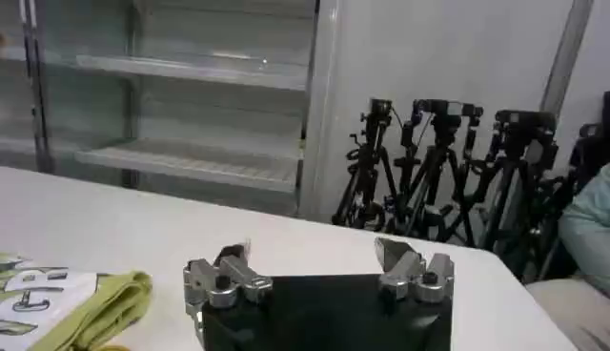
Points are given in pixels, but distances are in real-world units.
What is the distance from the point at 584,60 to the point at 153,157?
1.986 meters

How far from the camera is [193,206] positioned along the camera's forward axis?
26.61 inches

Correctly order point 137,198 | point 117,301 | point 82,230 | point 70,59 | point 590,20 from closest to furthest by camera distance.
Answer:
point 117,301 → point 82,230 → point 137,198 → point 70,59 → point 590,20

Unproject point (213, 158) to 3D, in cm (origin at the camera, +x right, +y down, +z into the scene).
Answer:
(-42.0, -10.1, 139.8)

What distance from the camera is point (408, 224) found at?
48.83 inches

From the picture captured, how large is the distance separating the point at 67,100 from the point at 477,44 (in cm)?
178.8

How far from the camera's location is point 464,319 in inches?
16.74

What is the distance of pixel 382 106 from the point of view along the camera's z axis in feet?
3.557

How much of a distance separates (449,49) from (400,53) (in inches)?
9.05

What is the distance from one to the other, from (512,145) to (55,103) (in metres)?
1.720

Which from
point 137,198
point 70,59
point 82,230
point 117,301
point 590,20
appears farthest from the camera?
point 590,20

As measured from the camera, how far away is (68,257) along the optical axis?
0.460 m

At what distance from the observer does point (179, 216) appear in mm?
625

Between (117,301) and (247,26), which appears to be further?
(247,26)

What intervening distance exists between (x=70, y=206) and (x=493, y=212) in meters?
1.278

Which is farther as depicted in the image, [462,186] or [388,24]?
[388,24]

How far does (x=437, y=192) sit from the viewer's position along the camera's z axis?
128.0 cm

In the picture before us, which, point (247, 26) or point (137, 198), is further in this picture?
point (247, 26)

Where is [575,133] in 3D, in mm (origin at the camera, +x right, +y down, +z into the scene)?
(1302, -237, 1525)

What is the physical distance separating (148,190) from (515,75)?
1.907m

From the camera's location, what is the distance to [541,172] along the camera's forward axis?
42.09 inches

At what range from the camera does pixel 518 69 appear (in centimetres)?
149.5

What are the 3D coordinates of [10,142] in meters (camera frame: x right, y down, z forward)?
(-1.244, -0.163, 1.305)
